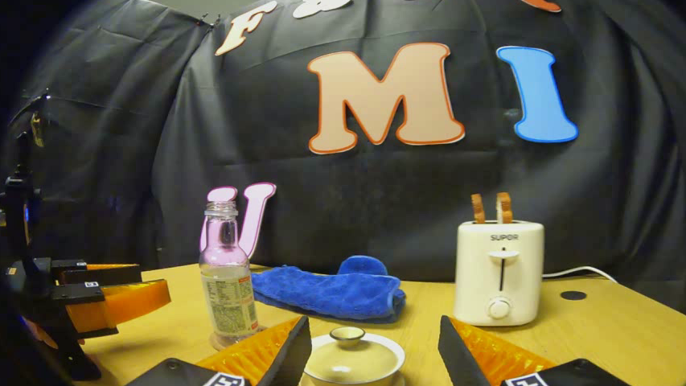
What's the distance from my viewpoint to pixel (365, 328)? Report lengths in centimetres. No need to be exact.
33cm

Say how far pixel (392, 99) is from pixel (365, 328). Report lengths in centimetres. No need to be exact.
53cm

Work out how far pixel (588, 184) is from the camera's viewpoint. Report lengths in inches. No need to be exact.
15in

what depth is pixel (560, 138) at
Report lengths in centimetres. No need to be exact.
42cm

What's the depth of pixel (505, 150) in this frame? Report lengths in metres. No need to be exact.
0.49m

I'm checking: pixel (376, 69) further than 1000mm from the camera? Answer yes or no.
No

